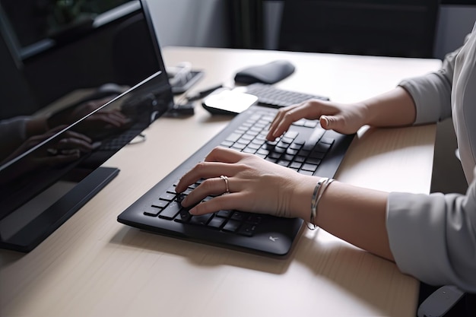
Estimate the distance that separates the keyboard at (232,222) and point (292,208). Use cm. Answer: 7.5 centimeters.
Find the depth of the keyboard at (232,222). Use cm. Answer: 89.9 centimeters.
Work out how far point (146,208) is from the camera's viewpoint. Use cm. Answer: 94.0 centimeters.
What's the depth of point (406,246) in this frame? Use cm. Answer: 82.8 centimeters.
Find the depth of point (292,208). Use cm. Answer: 90.0 centimeters.
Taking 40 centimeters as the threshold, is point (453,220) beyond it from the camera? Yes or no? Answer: Yes.
